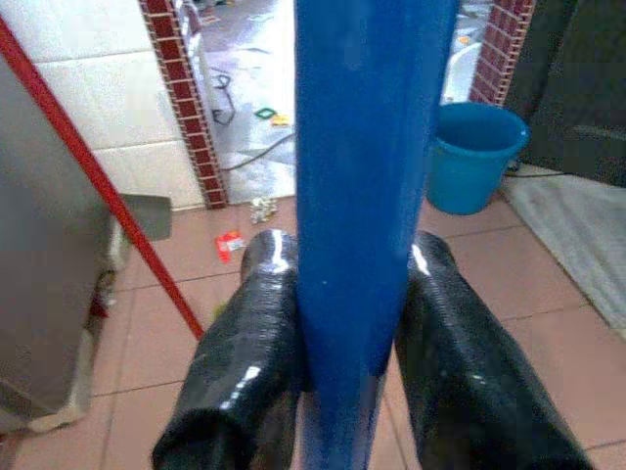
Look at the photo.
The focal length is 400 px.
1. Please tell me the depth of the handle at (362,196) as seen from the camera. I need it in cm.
Close to 5.6 cm.
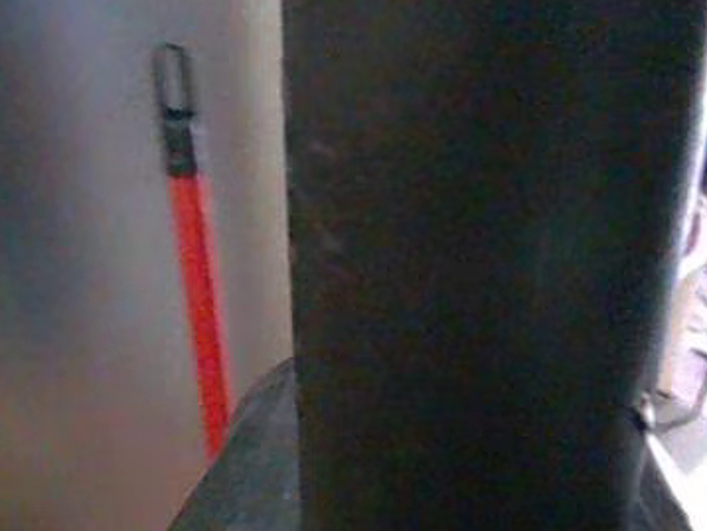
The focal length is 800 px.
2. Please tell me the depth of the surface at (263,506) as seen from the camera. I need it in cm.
Close to 6.4 cm.
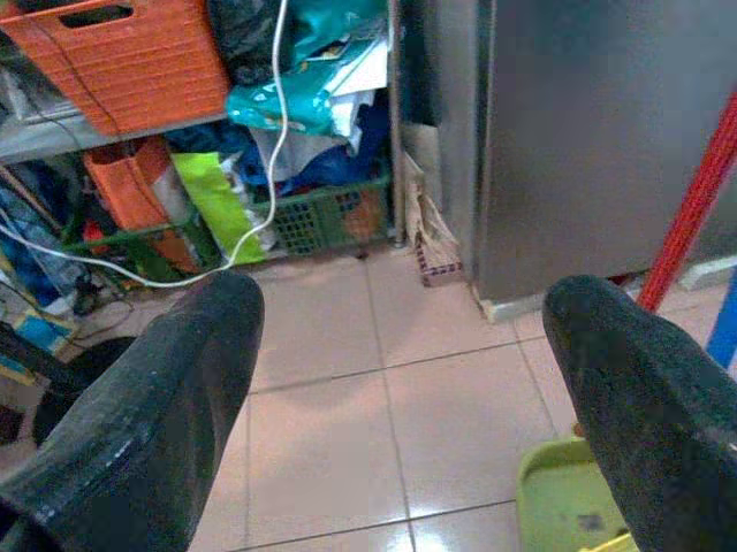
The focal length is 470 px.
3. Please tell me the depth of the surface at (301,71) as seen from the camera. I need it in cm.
Close to 79.2 cm.
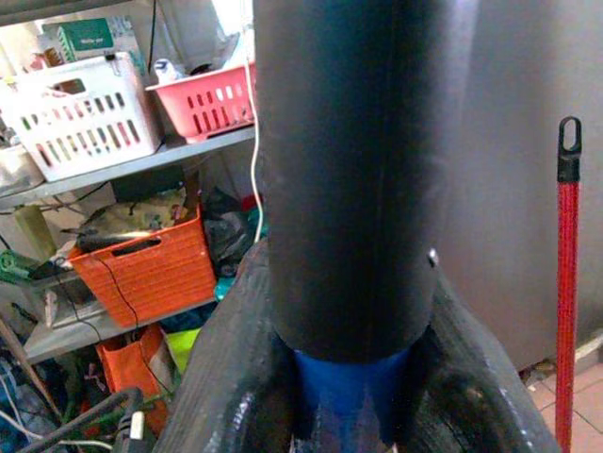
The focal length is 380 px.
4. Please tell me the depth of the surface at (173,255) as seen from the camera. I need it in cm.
Close to 85.3 cm.
